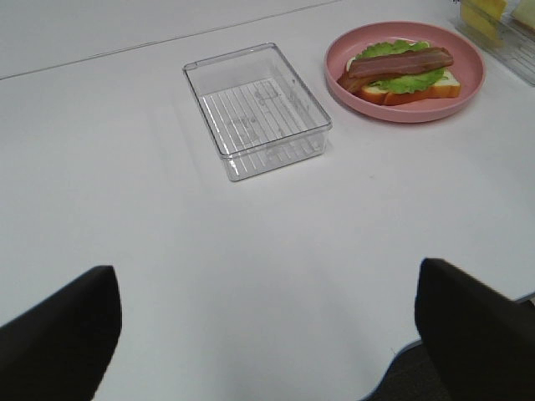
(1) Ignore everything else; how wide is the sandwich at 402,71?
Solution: 5.7 inches.
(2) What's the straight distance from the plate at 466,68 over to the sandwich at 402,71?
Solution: 3.9 inches.
